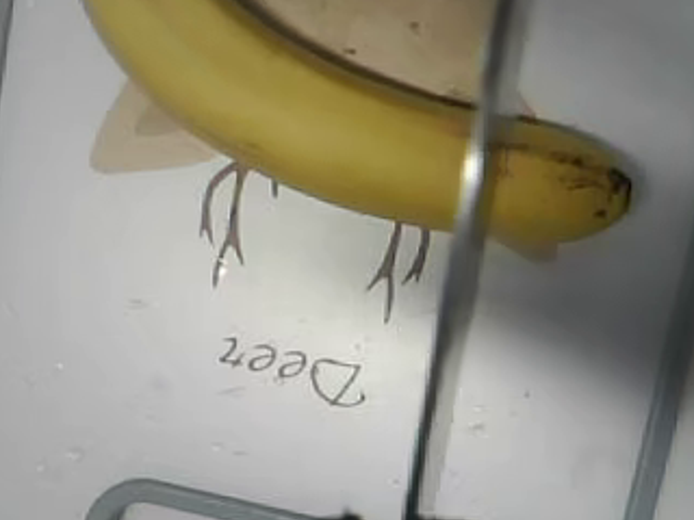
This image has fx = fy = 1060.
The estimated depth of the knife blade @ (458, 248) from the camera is 30.2 centimetres.
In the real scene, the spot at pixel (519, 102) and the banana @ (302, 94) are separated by 6.5 centimetres, point to point.
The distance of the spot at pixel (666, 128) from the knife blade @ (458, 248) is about 6.6 centimetres.
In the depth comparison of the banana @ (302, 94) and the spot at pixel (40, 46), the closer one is the banana @ (302, 94).
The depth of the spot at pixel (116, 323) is 32.4 centimetres.
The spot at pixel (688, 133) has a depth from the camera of 29.7 centimetres.
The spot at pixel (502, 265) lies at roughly 30.6 centimetres from the camera.
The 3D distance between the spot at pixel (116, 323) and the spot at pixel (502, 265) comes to 11.7 centimetres.
